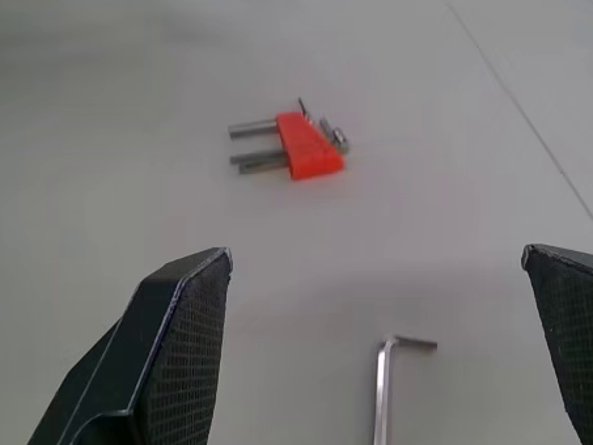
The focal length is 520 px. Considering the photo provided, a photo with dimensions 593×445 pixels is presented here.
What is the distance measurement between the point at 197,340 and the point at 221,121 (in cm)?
24.7

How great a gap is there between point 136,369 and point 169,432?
1.1 cm

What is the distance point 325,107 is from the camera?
1.097ft

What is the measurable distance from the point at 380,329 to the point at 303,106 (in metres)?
0.16

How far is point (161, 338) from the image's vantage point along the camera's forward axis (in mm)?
66

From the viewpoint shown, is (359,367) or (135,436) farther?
(359,367)

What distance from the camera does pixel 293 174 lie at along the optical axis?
0.945 feet

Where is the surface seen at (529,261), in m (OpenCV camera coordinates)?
(0.046, 0.008, 0.101)

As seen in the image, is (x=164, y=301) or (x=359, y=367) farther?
(x=359, y=367)

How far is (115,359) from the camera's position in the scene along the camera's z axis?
63 millimetres

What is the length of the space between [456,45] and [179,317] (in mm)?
392

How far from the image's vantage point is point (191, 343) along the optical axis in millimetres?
76

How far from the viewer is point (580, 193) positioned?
0.33m

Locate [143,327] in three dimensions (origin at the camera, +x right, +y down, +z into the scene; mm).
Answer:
(-20, 14, 68)

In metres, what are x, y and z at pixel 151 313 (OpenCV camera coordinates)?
(-0.020, 0.012, 0.070)

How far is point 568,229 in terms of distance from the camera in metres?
0.31

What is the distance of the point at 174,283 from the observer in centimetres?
7.6

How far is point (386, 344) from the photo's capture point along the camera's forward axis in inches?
9.18

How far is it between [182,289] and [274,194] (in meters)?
0.21
